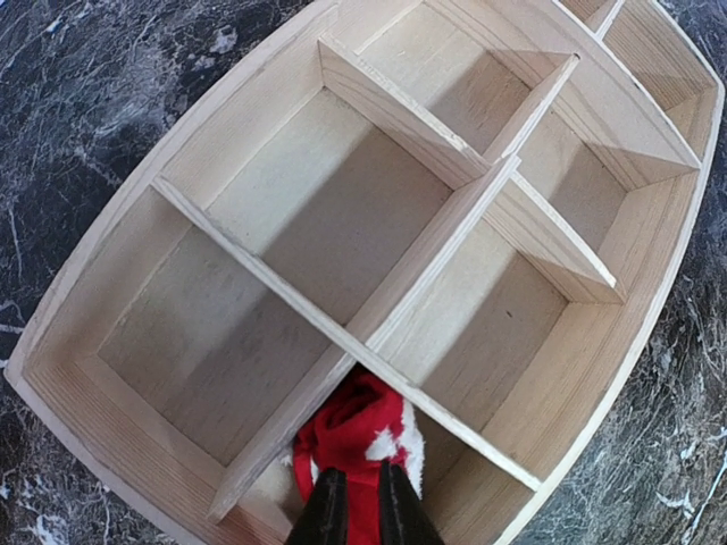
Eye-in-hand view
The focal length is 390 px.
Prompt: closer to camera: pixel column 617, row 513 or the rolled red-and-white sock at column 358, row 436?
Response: The rolled red-and-white sock at column 358, row 436

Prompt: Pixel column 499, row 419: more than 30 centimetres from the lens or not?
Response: No

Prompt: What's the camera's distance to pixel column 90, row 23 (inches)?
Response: Approx. 5.6 inches

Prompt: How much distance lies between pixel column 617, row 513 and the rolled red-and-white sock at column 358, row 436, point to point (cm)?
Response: Approx. 19.1 centimetres

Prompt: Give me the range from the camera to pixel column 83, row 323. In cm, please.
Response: Approx. 10.7 centimetres

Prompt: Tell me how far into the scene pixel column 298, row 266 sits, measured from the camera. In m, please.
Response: Approx. 0.147 metres

